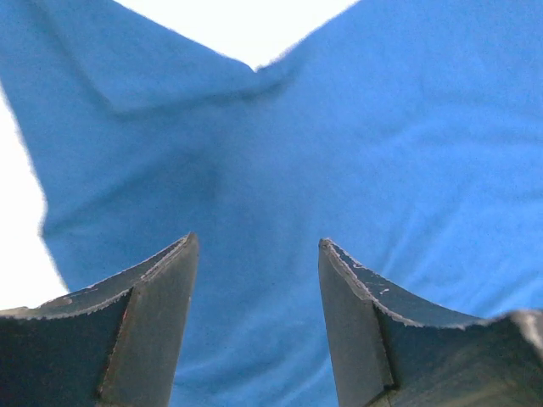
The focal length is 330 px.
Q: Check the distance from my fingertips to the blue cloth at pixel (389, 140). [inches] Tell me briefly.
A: The blue cloth at pixel (389, 140) lies roughly 8.1 inches from the fingertips.
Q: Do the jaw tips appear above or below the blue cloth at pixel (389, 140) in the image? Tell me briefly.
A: In the image, the jaw tips are below the blue cloth at pixel (389, 140).
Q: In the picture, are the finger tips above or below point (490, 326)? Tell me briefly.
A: The finger tips appear above point (490, 326) in the picture.
